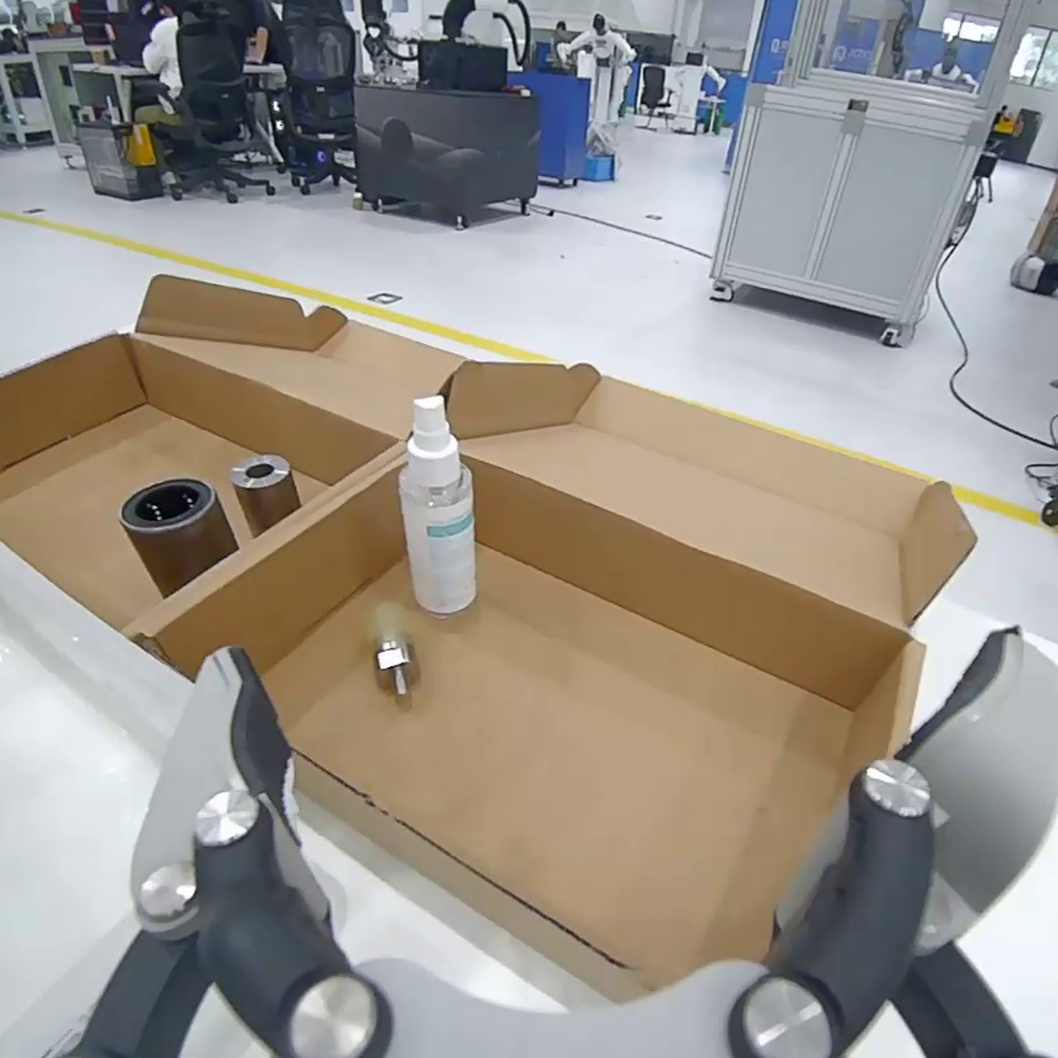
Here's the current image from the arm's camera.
Q1. From the viewpoint of the camera, is the spray bottle to the right or left of the metal cylinder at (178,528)?
A1. Right.

Q2. Is the spray bottle more than 60 millimeters wide? True or false?
A2. False.

